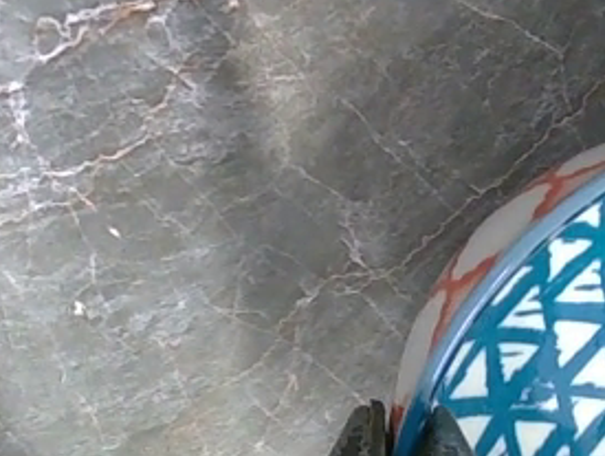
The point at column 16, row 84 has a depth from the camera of 14.7 centimeters.
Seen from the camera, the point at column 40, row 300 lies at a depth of 15.9 centimeters.
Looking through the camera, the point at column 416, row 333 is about 14.0 centimeters away.
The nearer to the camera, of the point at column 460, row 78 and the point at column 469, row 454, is the point at column 469, row 454.
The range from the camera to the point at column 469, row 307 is 12.1 centimeters.
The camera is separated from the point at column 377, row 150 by 16.3 centimeters.
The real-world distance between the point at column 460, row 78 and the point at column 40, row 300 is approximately 8.6 centimeters.
